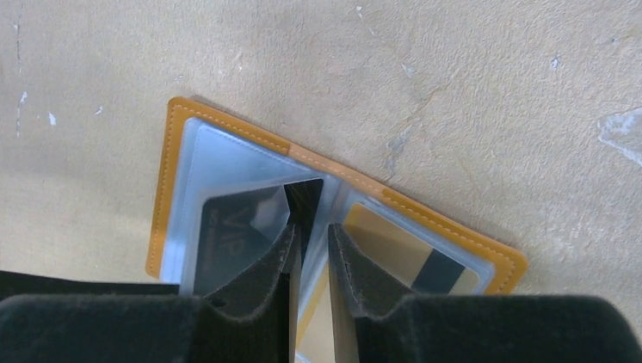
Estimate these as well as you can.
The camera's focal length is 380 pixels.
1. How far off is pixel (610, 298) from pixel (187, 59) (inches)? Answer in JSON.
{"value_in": 7.5}
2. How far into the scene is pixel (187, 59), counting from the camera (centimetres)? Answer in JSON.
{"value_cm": 16.4}
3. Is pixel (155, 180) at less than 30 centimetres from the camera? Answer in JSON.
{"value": true}
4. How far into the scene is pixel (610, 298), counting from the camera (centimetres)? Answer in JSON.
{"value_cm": 13.3}
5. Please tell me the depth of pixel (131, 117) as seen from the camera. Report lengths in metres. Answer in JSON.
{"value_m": 0.184}
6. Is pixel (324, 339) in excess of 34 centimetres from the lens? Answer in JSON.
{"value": false}
